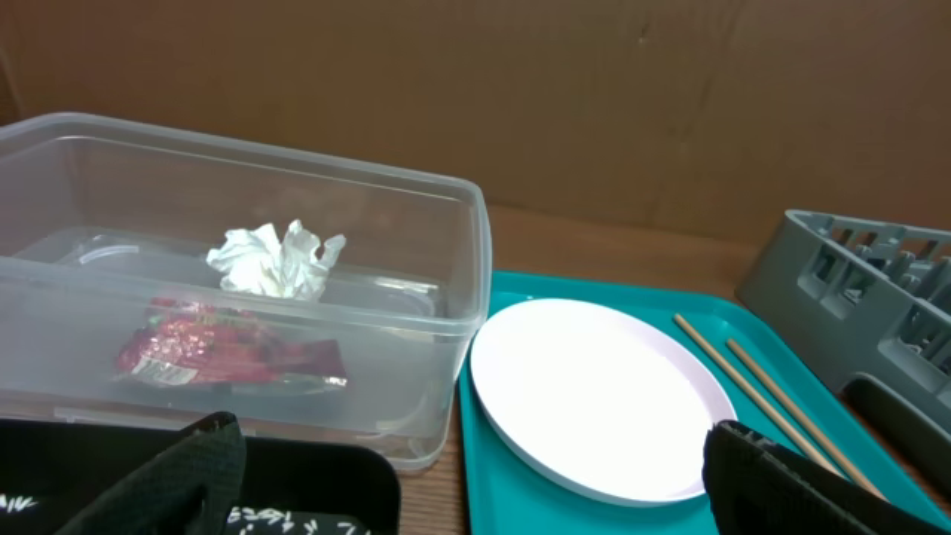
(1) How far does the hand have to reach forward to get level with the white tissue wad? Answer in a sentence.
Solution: Ignoring sideways offset, the white tissue wad is ahead of the fingertips along the gripper's axis by 22.4 centimetres.
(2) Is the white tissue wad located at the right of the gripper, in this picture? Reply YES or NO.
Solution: NO
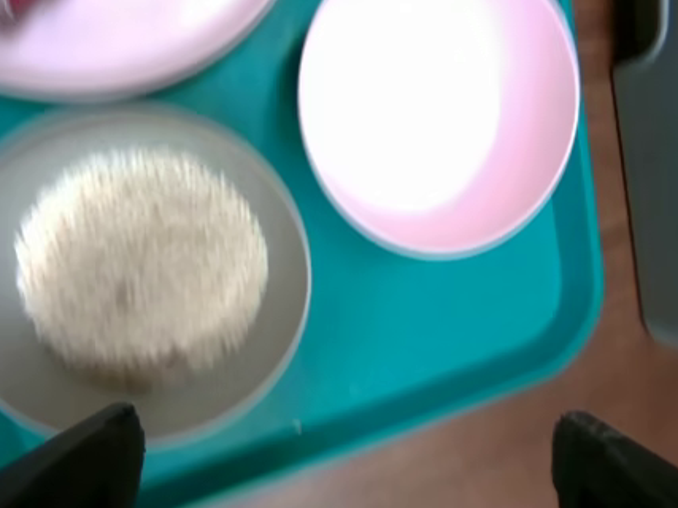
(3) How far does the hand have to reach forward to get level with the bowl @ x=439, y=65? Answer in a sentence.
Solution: Ignoring sideways offset, the bowl @ x=439, y=65 is ahead of the fingertips along the gripper's axis by 17.2 centimetres.
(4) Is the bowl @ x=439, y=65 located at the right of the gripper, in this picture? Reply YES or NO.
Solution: YES
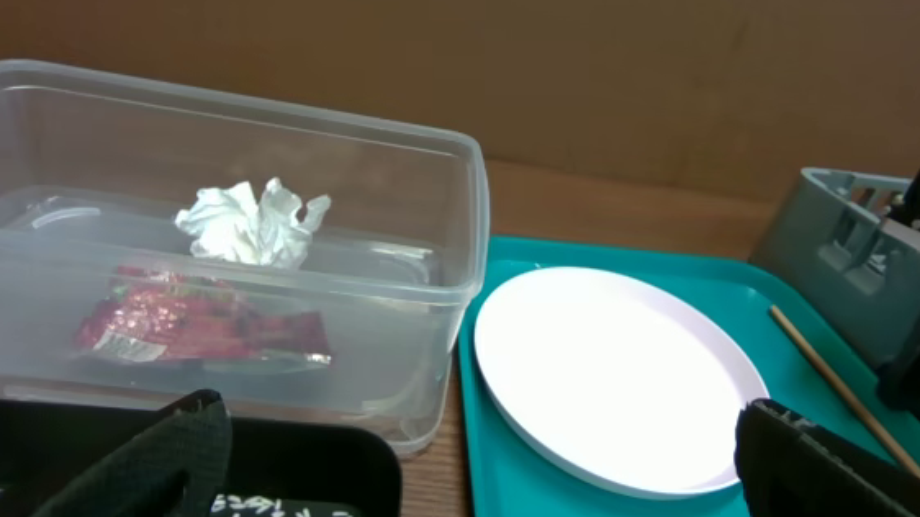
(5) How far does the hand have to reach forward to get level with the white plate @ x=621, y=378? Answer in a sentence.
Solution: Ignoring sideways offset, the white plate is ahead of the fingertips along the gripper's axis by 19.2 centimetres.
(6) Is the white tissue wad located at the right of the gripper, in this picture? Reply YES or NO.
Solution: NO
